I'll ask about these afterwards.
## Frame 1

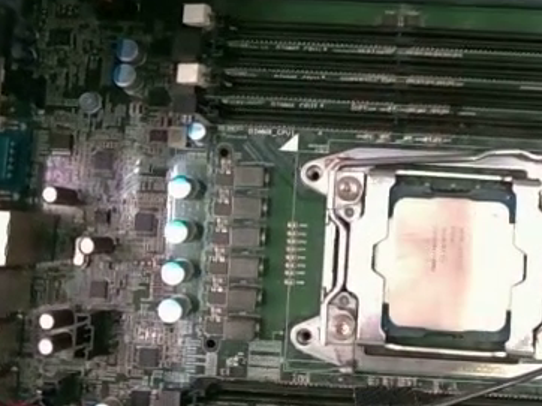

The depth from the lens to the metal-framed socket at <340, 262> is 0.199 meters.
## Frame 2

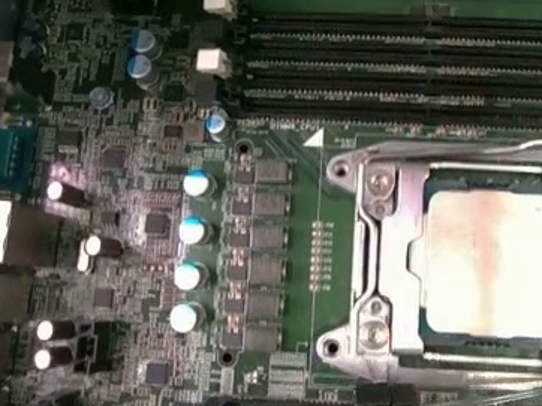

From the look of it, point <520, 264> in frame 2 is 0.171 meters from the camera.
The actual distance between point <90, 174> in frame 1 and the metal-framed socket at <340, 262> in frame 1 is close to 0.094 meters.
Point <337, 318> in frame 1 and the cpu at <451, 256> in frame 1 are 0.043 meters apart.
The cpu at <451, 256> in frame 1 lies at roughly 0.191 meters from the camera.
